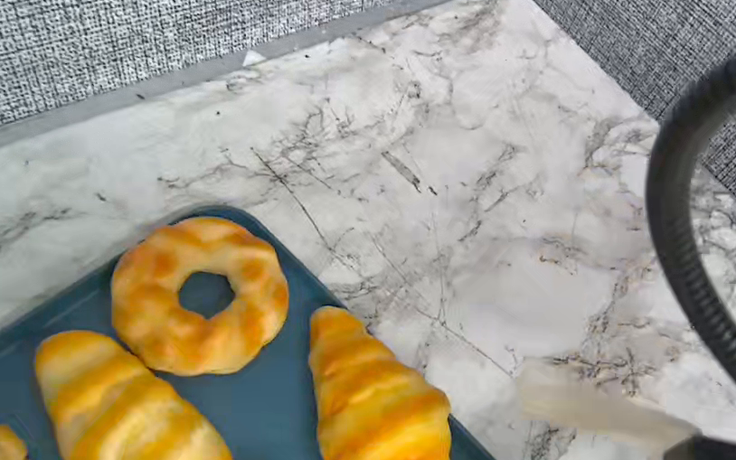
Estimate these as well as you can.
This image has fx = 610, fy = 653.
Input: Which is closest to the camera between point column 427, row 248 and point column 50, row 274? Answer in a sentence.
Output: It looks like point column 50, row 274 is nearer.
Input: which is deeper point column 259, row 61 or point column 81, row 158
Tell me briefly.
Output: point column 259, row 61
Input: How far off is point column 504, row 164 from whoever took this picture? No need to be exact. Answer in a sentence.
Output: I'd say 0.53 m.
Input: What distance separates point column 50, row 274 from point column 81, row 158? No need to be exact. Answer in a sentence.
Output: My estimate is 0.09 m.
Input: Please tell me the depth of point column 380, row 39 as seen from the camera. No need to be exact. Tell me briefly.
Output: Roughly 0.59 m from the viewpoint.
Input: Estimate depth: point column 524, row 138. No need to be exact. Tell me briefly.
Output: Maybe 0.56 m.
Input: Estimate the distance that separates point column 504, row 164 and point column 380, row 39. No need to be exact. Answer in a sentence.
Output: The distance is about 0.17 m.
